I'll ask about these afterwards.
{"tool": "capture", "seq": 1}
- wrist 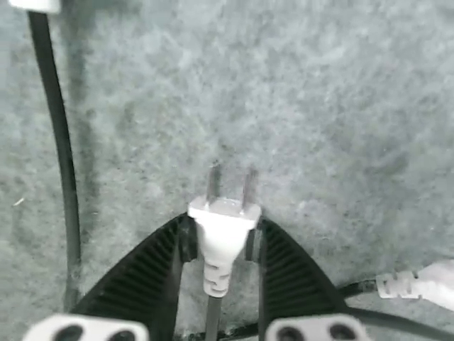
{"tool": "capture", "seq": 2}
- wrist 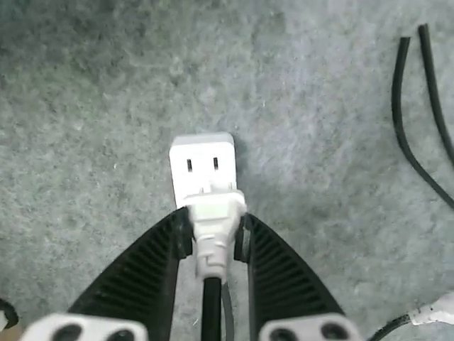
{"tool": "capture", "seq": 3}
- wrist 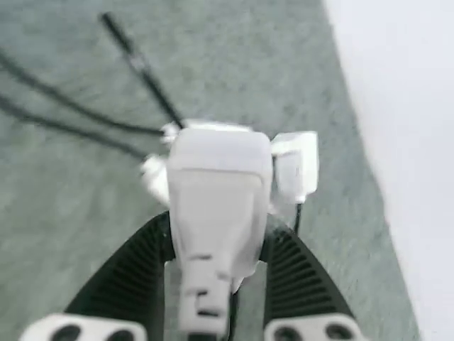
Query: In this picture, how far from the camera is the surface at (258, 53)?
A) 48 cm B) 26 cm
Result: B)
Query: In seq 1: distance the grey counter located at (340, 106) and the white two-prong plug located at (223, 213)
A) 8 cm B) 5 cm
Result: B)
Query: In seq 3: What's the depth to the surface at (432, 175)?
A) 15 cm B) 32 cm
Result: B)
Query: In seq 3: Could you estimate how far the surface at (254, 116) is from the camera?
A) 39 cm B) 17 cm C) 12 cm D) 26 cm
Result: D)
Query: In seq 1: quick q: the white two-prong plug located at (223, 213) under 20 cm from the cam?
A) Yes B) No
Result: A)
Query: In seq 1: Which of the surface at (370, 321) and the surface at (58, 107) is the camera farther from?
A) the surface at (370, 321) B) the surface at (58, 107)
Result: A)
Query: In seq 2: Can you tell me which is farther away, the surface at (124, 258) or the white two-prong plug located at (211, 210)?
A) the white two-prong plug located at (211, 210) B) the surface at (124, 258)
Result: A)
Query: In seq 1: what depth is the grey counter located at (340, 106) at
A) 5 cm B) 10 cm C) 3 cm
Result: B)
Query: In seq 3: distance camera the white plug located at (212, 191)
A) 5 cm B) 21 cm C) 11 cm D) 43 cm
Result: C)
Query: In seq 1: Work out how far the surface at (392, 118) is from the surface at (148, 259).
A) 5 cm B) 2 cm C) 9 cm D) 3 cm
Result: C)
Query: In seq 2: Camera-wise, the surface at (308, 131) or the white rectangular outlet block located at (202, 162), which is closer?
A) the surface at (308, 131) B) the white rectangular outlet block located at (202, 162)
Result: B)
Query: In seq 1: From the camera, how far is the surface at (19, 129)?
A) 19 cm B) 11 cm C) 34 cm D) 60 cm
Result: B)
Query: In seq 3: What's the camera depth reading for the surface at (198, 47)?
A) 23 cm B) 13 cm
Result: A)
